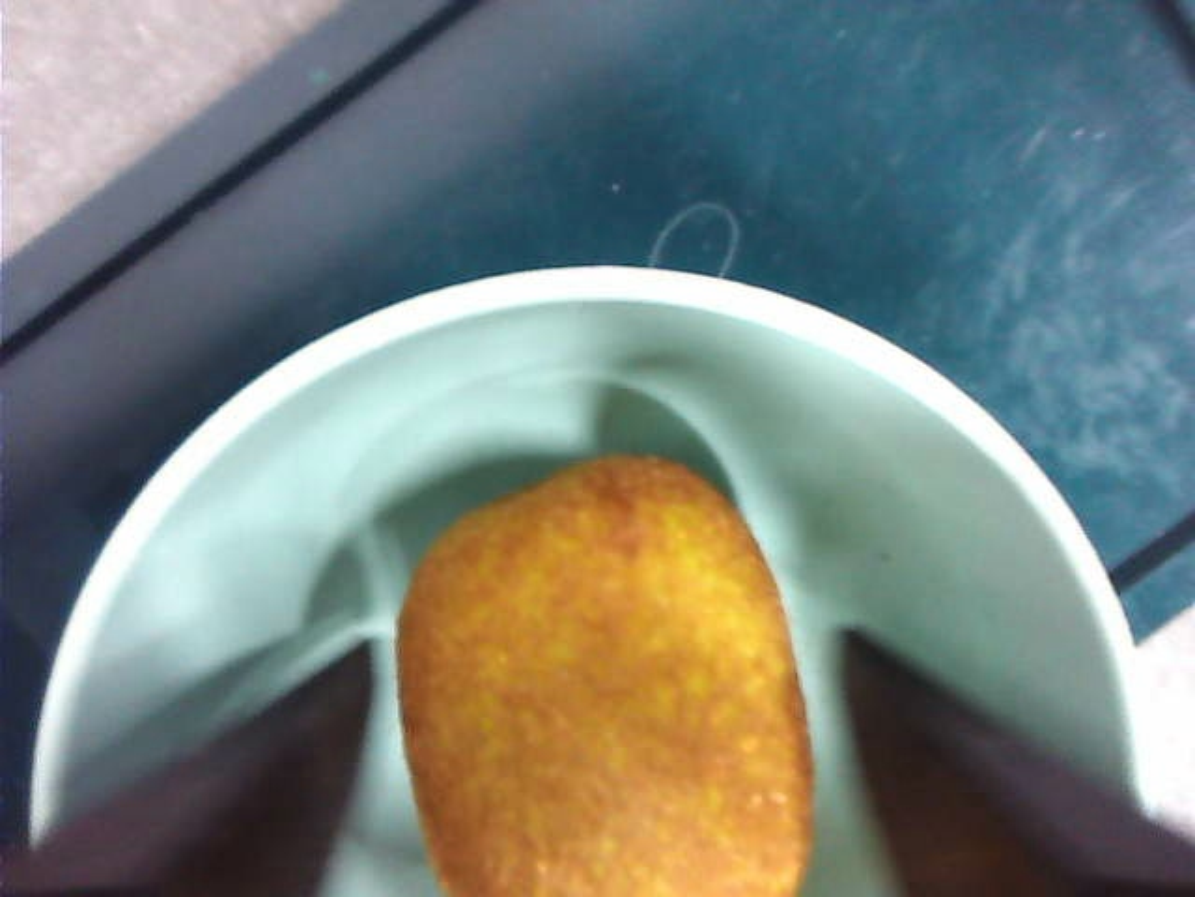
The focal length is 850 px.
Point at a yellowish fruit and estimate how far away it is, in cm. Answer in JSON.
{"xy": [607, 683], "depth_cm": 10.1}
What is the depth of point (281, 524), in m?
0.116
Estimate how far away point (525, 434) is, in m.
0.138
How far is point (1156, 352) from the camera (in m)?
0.146
